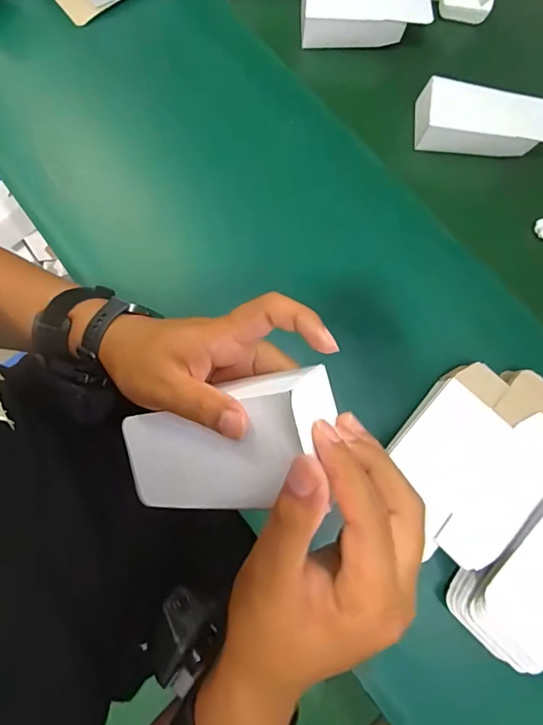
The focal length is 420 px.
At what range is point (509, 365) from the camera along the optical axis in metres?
0.43

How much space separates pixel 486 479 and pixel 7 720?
0.40 m

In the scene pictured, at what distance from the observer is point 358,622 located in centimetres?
19.4

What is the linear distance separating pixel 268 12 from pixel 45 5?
282 mm

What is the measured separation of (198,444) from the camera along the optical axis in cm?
26.3

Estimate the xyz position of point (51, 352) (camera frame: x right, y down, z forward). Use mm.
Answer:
(-165, -9, 305)

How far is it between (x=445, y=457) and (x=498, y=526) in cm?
6.5

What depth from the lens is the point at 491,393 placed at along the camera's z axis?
1.267 feet

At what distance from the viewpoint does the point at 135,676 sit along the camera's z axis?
333mm

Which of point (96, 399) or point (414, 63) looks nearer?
point (96, 399)

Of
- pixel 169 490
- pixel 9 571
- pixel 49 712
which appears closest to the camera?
pixel 169 490

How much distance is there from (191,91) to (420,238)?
0.34 m

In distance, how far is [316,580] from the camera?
0.21 metres

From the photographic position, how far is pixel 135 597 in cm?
36.9

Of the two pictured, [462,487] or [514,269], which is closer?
[462,487]

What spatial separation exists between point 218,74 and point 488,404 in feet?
1.61

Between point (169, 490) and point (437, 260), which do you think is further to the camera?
point (437, 260)

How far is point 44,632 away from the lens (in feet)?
1.14

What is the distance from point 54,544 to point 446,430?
13.88 inches

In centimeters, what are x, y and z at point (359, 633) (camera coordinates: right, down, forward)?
(3.6, 11.1, 19.5)

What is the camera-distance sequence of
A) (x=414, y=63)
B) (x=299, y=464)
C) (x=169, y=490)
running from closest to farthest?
(x=299, y=464)
(x=169, y=490)
(x=414, y=63)

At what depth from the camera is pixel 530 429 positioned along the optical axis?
0.38 m

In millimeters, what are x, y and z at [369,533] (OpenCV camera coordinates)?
(42, 73, 198)
